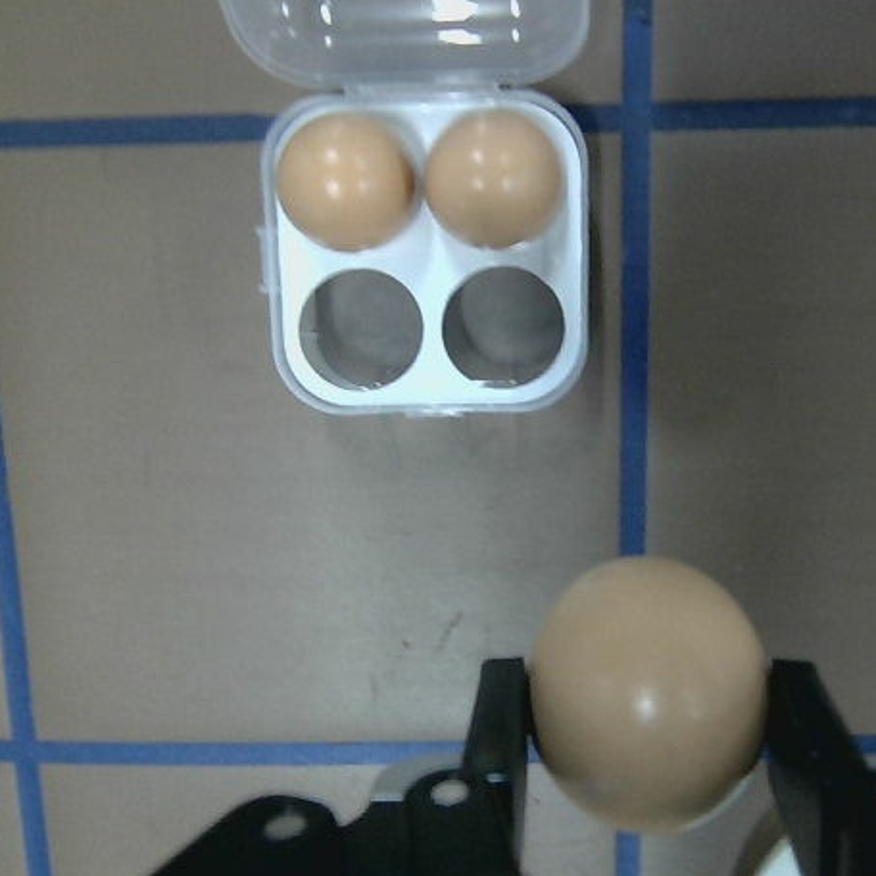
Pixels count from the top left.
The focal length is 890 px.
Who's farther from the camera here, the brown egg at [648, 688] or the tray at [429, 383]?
The tray.
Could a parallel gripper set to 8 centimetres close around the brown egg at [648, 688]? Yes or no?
Yes
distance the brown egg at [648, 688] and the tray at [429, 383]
approx 17.7 centimetres
